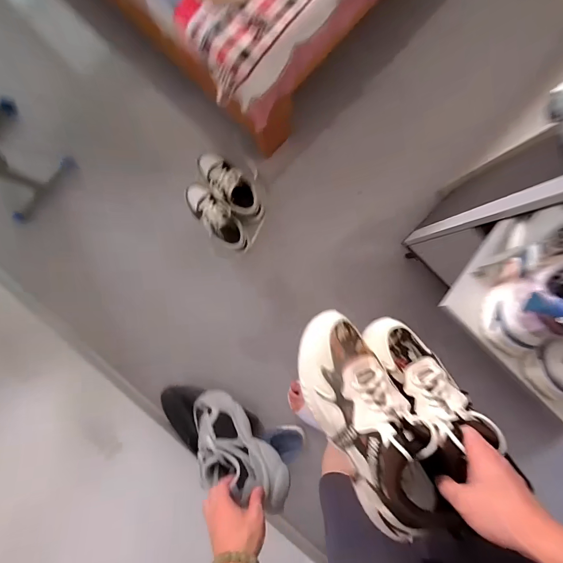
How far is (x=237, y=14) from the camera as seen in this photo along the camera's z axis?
784mm

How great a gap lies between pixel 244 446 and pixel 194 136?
1.531 meters

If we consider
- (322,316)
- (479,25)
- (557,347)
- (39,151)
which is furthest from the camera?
(479,25)

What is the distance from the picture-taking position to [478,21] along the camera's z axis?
5.686ft

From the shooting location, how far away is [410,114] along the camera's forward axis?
6.338 feet

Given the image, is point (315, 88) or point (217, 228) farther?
point (315, 88)

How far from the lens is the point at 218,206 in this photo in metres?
1.140

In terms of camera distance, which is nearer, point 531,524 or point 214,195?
point 531,524

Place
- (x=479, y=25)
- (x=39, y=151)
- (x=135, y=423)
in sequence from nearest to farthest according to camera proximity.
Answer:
(x=135, y=423)
(x=39, y=151)
(x=479, y=25)

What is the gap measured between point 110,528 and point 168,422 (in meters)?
0.372

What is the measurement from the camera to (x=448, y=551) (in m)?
0.456

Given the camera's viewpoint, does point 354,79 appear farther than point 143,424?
Yes

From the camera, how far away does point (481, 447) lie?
390mm

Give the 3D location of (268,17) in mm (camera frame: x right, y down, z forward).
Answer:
(-31, -597, 792)

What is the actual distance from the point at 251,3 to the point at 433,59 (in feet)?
4.846

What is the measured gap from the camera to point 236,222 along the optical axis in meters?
1.088

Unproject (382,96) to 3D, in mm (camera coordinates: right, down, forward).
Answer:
(550, -1010, 1914)

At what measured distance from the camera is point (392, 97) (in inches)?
74.92

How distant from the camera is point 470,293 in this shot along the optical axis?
588 millimetres

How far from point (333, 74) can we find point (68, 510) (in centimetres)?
206.1

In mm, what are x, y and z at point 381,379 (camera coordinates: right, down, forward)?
(124, 122, 436)

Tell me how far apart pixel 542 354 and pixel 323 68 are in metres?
1.785

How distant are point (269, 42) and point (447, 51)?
152.0 cm
